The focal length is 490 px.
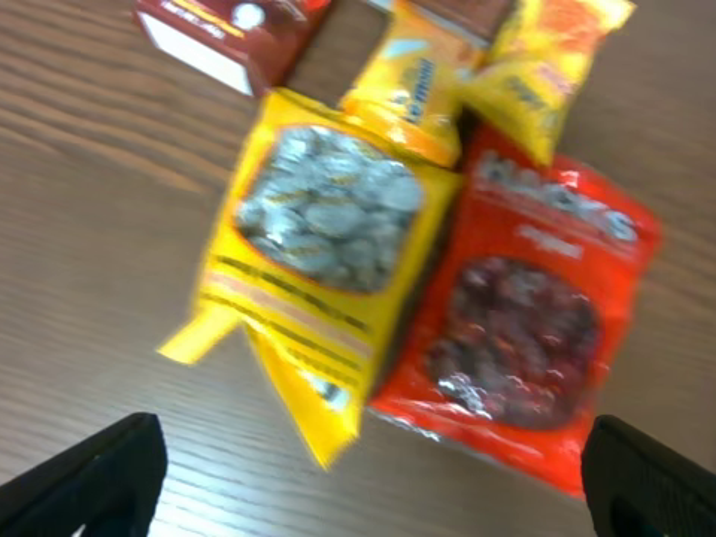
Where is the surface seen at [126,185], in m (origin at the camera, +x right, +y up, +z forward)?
(-0.117, 0.042, 0.247)

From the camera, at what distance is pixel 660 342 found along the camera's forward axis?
0.264 meters

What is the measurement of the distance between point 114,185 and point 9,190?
0.161 feet

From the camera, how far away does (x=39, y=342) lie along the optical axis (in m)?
0.233

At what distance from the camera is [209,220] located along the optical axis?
249 millimetres

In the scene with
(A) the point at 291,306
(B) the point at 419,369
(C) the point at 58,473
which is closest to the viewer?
(C) the point at 58,473

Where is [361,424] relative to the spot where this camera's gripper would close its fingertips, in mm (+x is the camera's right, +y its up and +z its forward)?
(0, -44, 147)

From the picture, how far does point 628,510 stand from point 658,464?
0.014m

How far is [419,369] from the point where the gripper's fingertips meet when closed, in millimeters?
137

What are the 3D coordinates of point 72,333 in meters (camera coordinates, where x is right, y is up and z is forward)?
(-0.137, -0.031, 0.235)

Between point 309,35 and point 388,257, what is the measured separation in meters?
0.137

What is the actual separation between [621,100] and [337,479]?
0.875ft

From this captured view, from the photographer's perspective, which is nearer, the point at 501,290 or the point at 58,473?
the point at 58,473

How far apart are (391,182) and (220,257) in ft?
0.287

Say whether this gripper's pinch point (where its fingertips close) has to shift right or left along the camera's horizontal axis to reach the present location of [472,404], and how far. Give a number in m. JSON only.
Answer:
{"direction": "right", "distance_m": 0.052}

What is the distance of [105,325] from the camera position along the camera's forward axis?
0.778 ft

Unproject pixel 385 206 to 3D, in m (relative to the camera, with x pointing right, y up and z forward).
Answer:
(0.013, 0.029, 0.231)

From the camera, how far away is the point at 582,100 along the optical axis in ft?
0.917

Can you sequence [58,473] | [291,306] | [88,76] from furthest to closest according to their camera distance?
[88,76] > [291,306] > [58,473]

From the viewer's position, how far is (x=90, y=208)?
0.244m

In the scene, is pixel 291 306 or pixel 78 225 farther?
pixel 78 225

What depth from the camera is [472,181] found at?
0.800 ft

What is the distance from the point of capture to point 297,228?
221mm

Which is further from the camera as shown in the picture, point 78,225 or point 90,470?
point 78,225

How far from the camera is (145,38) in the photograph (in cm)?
25.9

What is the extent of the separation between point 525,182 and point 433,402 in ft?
0.394

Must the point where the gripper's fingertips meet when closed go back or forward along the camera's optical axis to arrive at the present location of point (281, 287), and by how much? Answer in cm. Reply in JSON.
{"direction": "forward", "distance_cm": 11.0}
